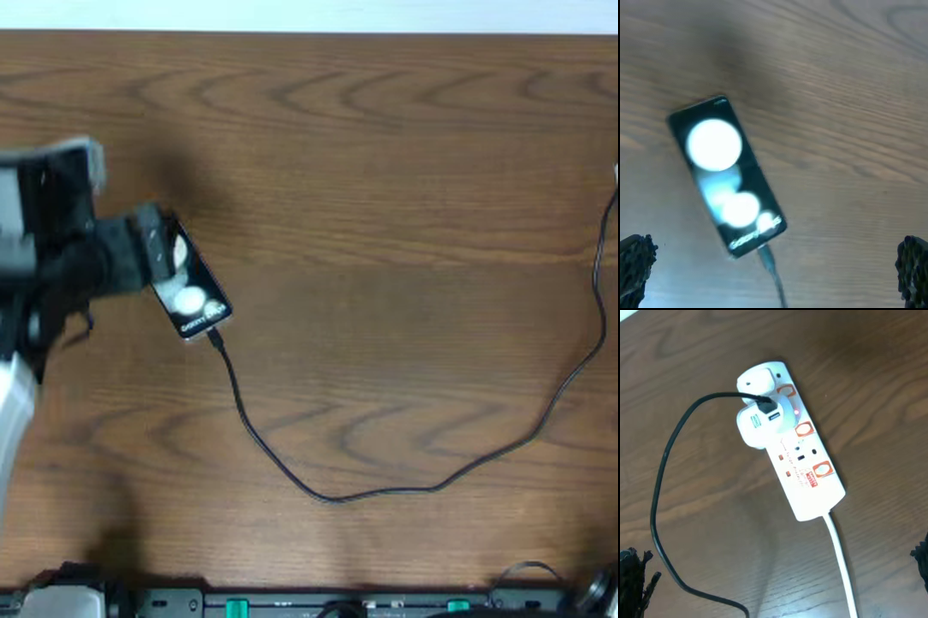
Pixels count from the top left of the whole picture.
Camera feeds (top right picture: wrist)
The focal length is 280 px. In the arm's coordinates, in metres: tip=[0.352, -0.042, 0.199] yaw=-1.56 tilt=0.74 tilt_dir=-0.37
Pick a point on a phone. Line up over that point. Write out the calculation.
Phone: at (724, 175)
Where the gripper would land: (711, 227)
Error right in the image ≈ 0.010 m
Error up in the image ≈ 0.053 m
Image right, in the arm's axes = (cos(yaw), sin(yaw)) = (cos(-1.56), sin(-1.56)) = (0.011, -1.000)
Image up, in the arm's axes = (-sin(yaw), cos(yaw)) = (1.000, 0.011)
Move = error right * image right + error up * image up = 0.010 * (0.011, -1.000) + 0.053 * (1.000, 0.011) = (0.053, -0.009) m
Target = tip + move = (0.352, -0.042) + (0.053, -0.009) = (0.405, -0.051) m
Distance to move = sqrt(0.053^2 + (-0.009)^2) = 0.054 m
Lined up before the move (within 0.02 m)? 0.054 >= 0.02, so no
